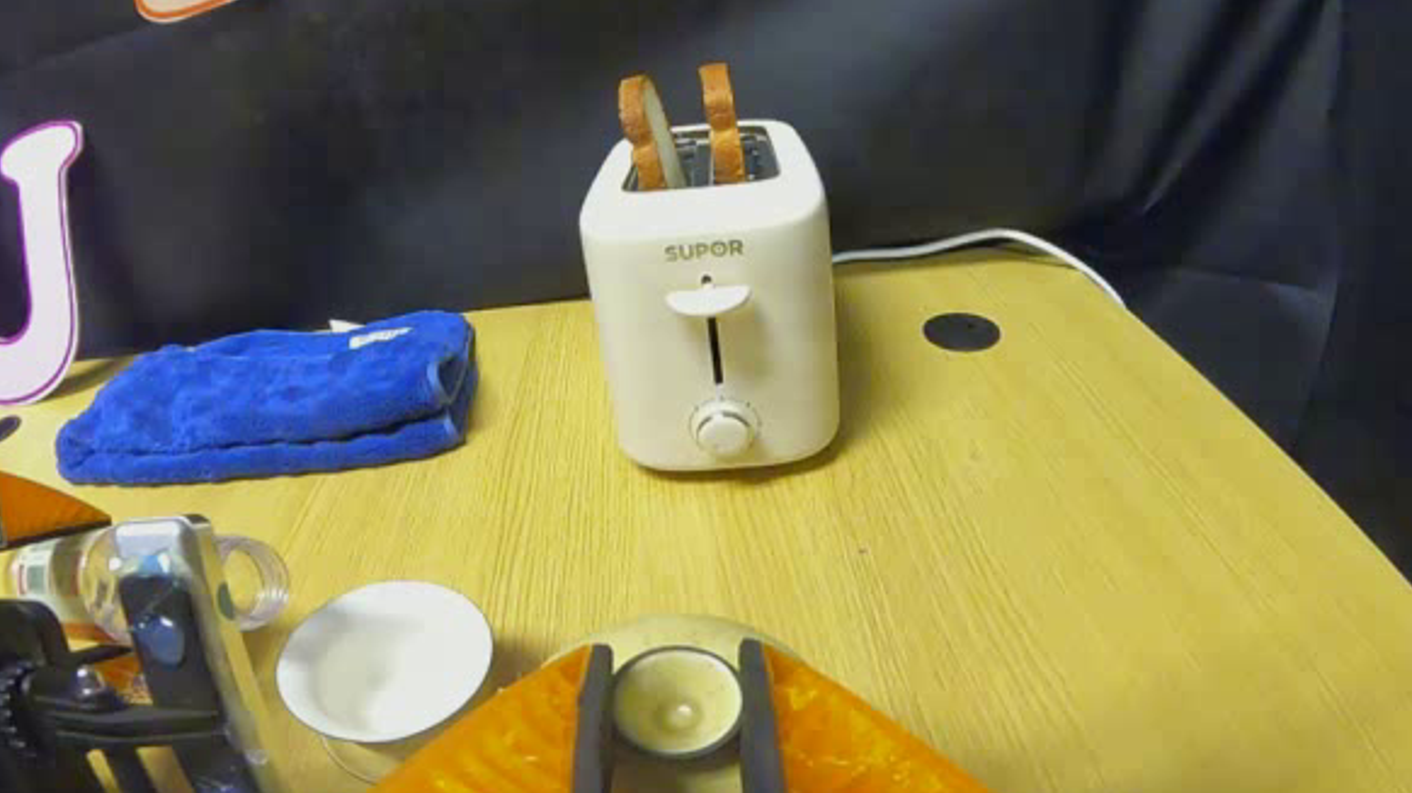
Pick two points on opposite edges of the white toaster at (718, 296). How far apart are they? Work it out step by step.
Physical span ≈ 11.7 cm
Opposite edges: (595, 310), (832, 285)
Apparent span = √((832 − 595)² + (310 − 285)²) = 238 px
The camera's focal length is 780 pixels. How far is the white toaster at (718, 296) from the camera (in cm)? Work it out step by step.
Distance = focal length × physical span / apparent span = 780 × 11.7 / 238 = 38.3 cm
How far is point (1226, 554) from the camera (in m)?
0.295
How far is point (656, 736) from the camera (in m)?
0.121
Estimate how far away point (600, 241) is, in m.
0.373
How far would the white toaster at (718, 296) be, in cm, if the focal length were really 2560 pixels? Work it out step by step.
Distance = focal length × physical span / apparent span = 2560 × 11.7 / 238 = 125.8 cm
